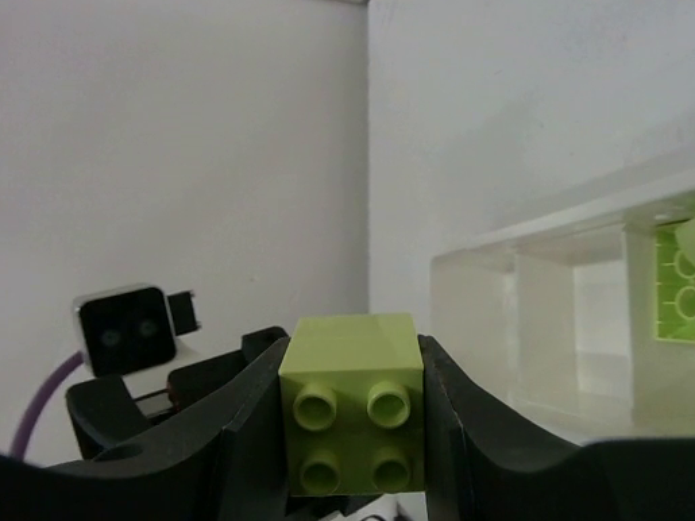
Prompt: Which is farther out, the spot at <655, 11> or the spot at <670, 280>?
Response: The spot at <655, 11>

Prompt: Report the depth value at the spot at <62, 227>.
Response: 76.6 cm

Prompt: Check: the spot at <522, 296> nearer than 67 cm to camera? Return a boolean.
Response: True

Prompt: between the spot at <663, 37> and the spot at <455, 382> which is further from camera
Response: The spot at <663, 37>

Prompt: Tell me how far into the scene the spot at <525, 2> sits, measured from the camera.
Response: 36.9 cm

